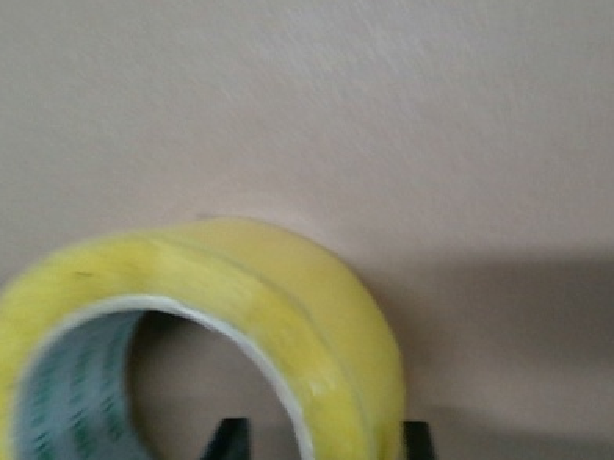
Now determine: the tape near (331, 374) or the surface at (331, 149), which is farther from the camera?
The surface at (331, 149).
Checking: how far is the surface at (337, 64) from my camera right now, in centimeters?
Around 17.8 centimeters.
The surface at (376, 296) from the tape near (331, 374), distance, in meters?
Around 0.049 meters.
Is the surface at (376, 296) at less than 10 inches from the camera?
Yes.
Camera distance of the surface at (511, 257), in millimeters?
Around 167 millimeters.
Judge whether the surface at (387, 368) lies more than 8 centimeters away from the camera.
Yes.
